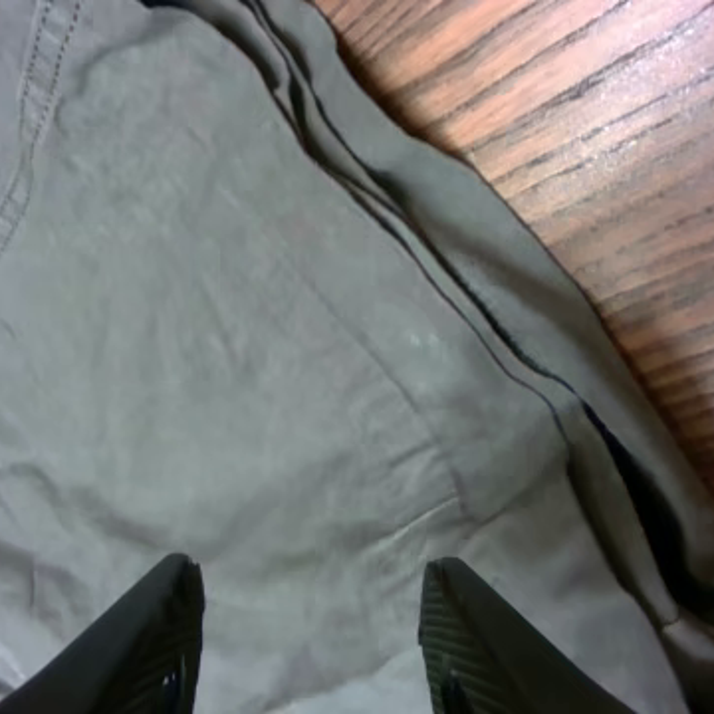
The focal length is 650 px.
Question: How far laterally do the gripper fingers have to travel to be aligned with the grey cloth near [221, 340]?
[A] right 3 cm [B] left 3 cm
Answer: B

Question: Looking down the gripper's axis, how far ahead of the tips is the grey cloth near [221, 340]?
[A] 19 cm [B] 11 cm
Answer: B

